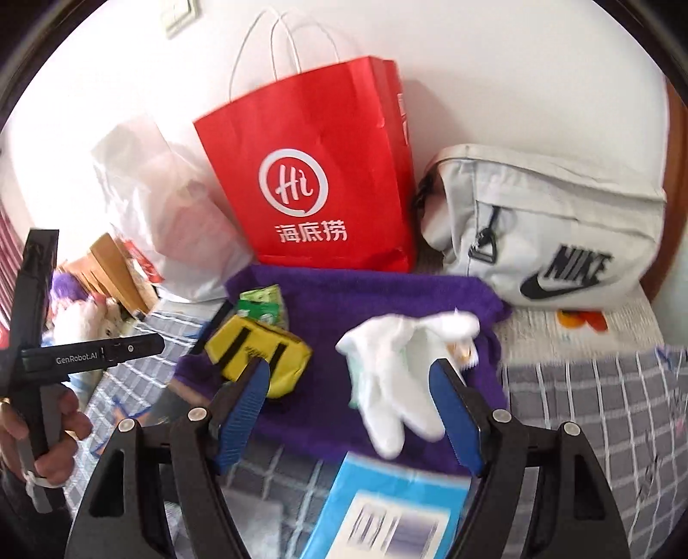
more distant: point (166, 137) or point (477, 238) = point (166, 137)
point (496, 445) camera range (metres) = 0.060
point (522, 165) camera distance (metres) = 0.193
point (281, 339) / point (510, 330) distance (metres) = 0.256
